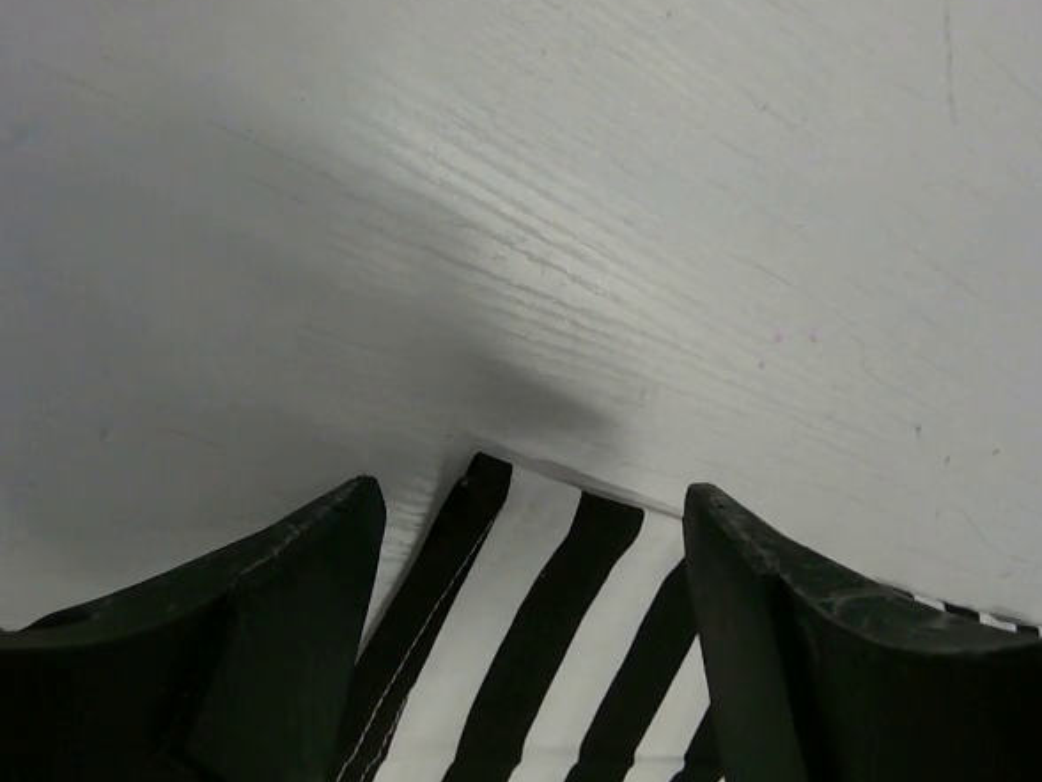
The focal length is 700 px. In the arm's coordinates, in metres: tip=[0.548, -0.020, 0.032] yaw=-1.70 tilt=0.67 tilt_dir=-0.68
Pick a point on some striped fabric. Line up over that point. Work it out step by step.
Striped fabric: pixel (528, 701)
Spot straight below the gripper: (508, 474)
Gap right in the image ≈ 0.005 m
Gap up in the image ≈ -0.068 m
Image right, in the arm's axes = (cos(yaw), sin(yaw)) = (cos(-1.70), sin(-1.70)) = (-0.129, -0.992)
Image up, in the arm's axes = (-sin(yaw), cos(yaw)) = (0.992, -0.129)
Move = gap right × image right + gap up × image up = 0.005 × (-0.129, -0.992) + (-0.068) × (0.992, -0.129) = (-0.068, 0.004) m
New position = tip + move = (0.548, -0.020) + (-0.068, 0.004) = (0.480, -0.016) m
Distance to move = √((-0.068)² + 0.004²) = 0.068 m
Lined up to begin with (within 0.02 m)? 0.068 ≥ 0.02, so no
